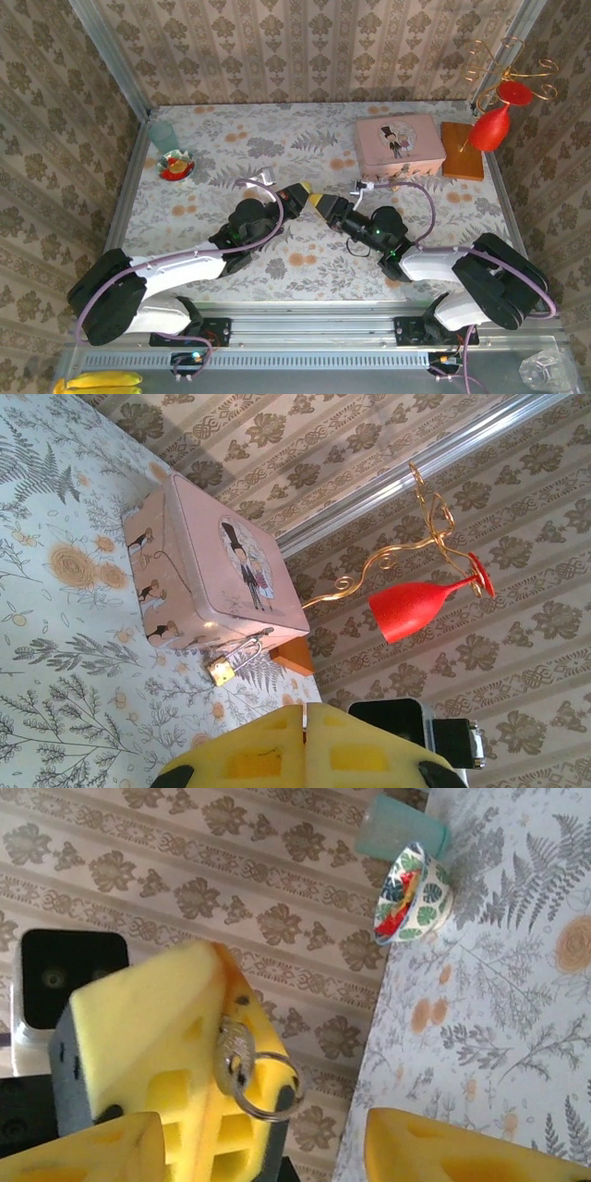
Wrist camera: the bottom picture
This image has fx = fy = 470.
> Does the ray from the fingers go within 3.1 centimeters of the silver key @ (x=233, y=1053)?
Yep
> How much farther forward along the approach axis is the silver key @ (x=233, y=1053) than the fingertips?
Roughly 1 centimeter ahead of the tips.
